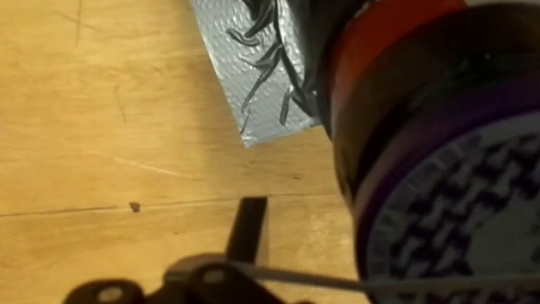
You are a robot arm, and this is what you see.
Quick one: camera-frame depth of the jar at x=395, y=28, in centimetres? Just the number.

12.9

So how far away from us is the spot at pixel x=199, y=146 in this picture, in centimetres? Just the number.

26.2

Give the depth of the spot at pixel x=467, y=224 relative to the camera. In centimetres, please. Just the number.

10.4

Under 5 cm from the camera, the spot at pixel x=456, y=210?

No

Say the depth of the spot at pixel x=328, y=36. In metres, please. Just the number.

0.158

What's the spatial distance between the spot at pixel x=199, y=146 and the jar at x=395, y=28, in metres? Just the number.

0.148

